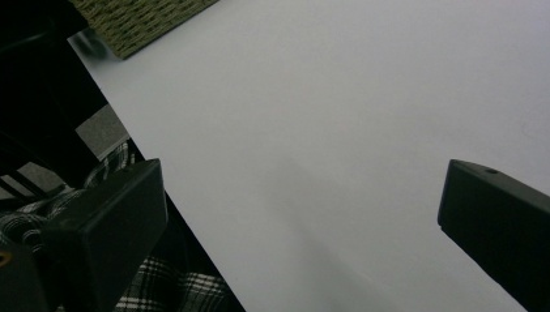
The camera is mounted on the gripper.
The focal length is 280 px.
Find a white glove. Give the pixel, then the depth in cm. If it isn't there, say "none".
none
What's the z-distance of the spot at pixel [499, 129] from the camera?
Somewhere near 19.7 cm.
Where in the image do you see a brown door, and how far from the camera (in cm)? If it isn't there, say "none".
none
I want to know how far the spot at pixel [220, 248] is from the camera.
Roughly 20.2 cm.
